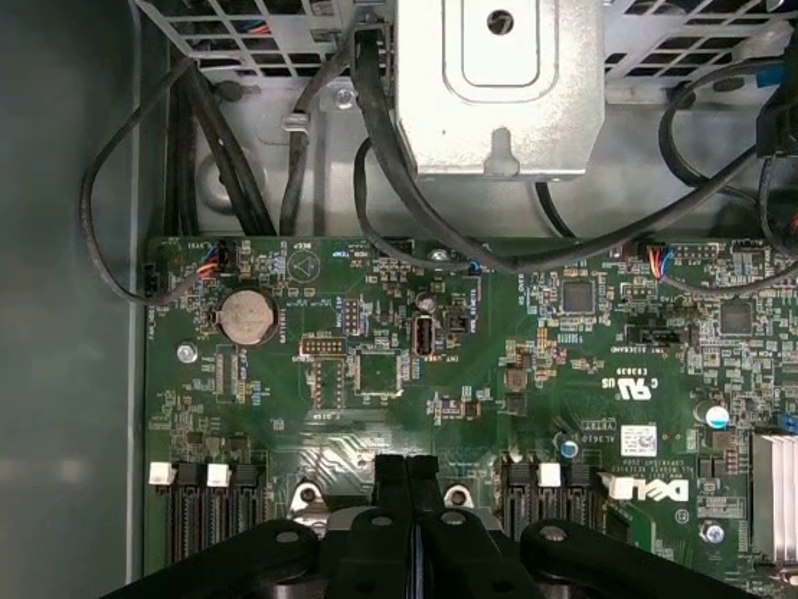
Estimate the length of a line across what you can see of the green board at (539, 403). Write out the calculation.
Real size ≈ 23.4 cm
Endpoints: (148, 356), (773, 431)
Size in the image = √((773 − 148)² + (431 − 356)²) = 629 px
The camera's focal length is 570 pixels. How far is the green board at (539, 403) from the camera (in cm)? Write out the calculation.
Distance = focal length × real size / size in the image = 570 × 23.4 / 629 = 21.2 cm
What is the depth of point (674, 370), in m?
0.210
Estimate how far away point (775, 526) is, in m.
0.197
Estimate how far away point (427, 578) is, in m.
0.110
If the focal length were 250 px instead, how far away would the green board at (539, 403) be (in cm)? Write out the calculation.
Distance = focal length × real size / size in the image = 250 × 23.4 / 629 = 9.3 cm
